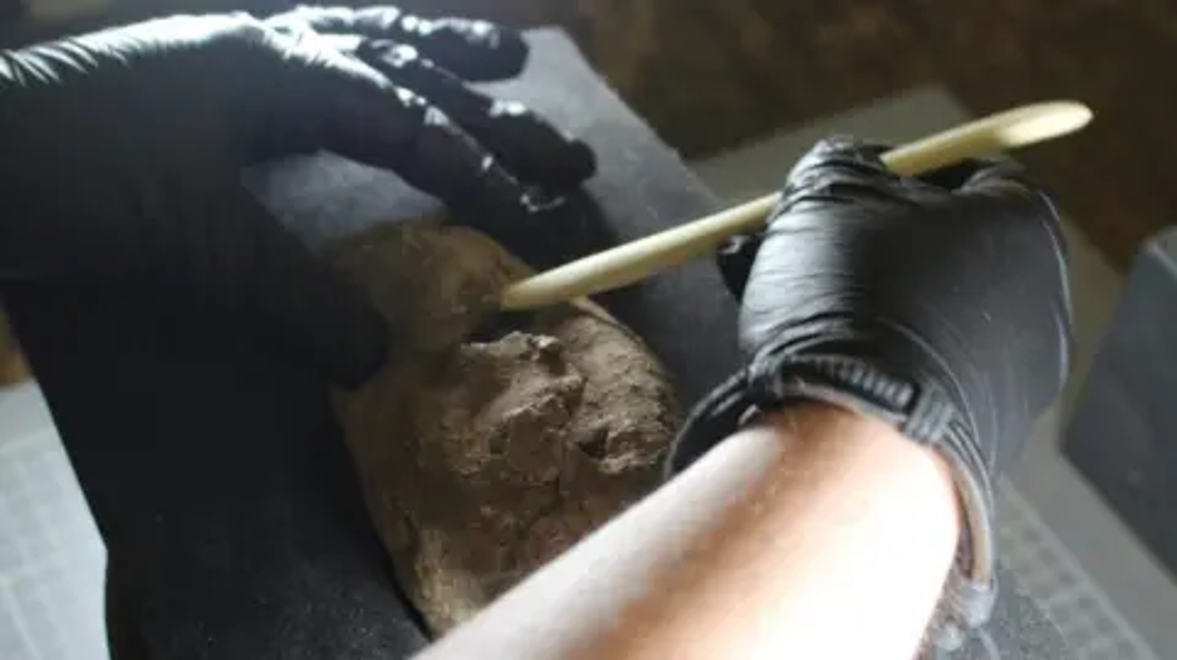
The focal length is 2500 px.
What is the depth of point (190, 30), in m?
0.820
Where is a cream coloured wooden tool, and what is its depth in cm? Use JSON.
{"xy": [756, 209], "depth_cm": 76.5}
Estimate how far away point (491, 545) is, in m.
0.738
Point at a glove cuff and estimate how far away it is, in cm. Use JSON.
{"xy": [893, 410], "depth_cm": 63.4}
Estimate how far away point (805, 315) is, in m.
0.669
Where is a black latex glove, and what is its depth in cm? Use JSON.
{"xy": [903, 317], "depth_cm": 66.5}
